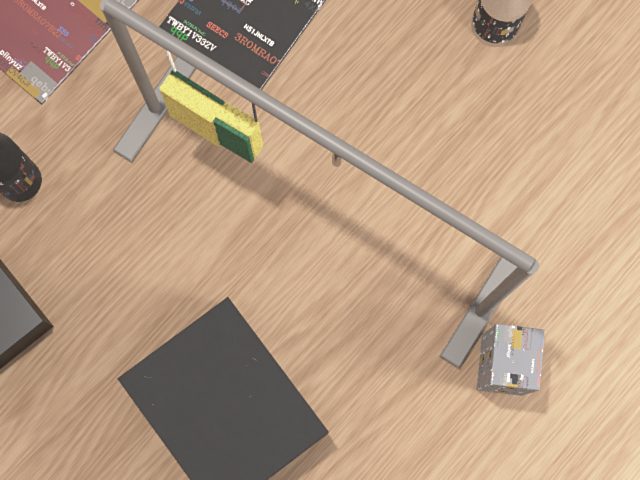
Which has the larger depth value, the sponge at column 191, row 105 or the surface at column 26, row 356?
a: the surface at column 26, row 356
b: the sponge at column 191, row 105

a

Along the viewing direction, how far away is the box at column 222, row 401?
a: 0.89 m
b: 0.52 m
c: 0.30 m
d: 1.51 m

d

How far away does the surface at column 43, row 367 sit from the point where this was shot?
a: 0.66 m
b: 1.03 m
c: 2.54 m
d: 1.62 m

d

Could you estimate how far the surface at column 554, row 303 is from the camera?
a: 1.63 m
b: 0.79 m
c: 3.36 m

a

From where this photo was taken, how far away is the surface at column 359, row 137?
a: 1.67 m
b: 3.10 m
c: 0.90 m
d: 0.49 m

a

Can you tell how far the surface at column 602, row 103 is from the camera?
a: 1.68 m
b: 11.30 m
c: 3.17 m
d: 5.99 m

a

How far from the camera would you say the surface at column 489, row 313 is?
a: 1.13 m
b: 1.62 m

b

